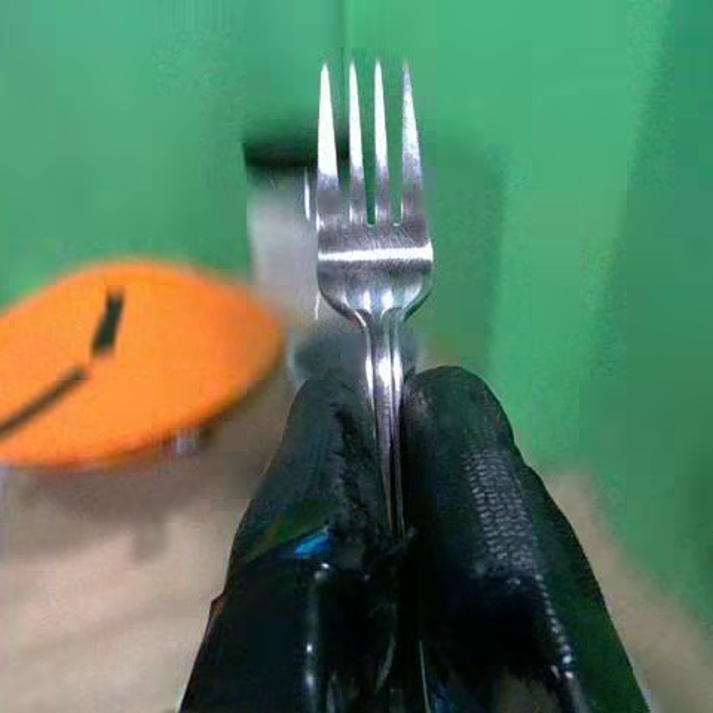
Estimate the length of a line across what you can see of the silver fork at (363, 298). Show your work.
True size ≈ 1.8 cm
Opposite edges: (326, 300), (424, 297)
Size in the image = √((424 - 326)² + (300 - 297)²) = 98 px
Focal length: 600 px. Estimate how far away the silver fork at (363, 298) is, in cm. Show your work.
Depth = focal length × true size / size in the image = 600 × 1.8 / 98 = 11.0 cm
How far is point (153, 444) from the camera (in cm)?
31.9
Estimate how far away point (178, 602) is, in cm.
31.1
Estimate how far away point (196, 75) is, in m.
0.512
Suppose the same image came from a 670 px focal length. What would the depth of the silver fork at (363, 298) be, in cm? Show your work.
Depth = focal length × true size / size in the image = 670 × 1.8 / 98 = 12.3 cm
